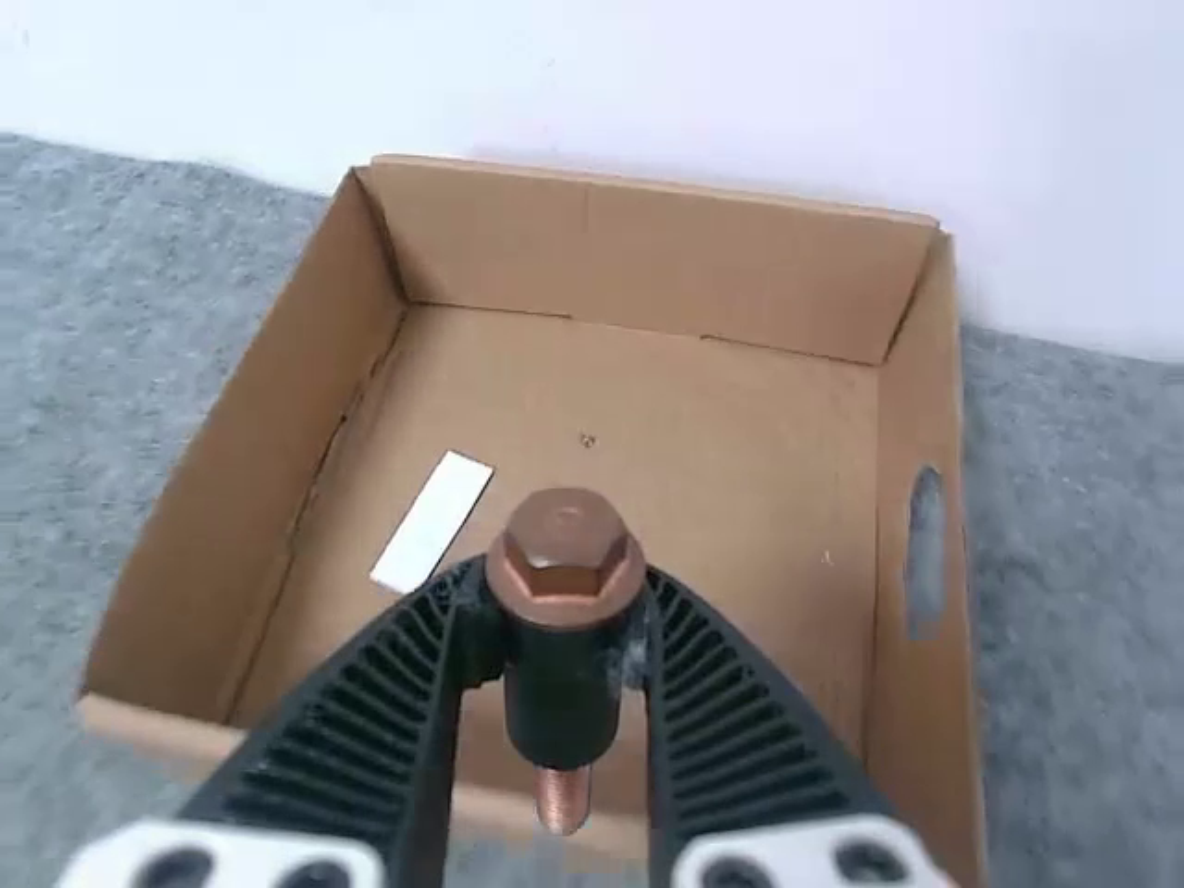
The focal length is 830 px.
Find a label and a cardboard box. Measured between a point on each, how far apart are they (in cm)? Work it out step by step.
Label: at (430, 520), depth ≈ 27.8 cm
Cardboard box: at (629, 278), depth ≈ 30.3 cm
Difference in the image plane ≈ 10.9 cm
Depth difference = 30.3 - 27.8 = 2.5 cm
Straight-line distance = √(difference in the image plane² + depth difference²) = √(10.9² + 2.5²) = 11.2 cm
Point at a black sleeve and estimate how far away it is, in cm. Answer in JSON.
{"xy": [557, 700], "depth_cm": 12.3}
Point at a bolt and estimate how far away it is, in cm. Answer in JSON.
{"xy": [565, 552], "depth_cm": 11.3}
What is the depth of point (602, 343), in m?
0.319
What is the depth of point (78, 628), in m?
0.263
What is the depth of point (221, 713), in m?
0.238
